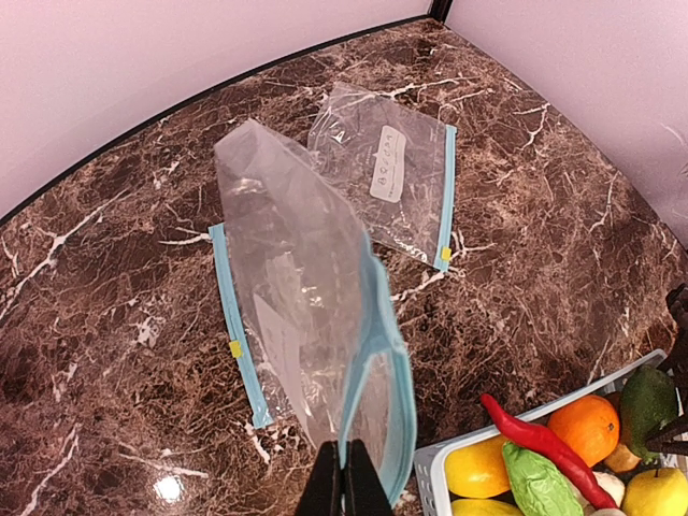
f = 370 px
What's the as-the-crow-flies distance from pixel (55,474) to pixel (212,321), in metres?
about 0.23 m
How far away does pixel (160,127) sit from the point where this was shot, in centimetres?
about 42 cm
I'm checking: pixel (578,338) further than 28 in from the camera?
no
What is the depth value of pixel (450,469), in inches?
about 10 in
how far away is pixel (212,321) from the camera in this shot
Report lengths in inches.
about 13 in
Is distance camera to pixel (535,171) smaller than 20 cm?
no
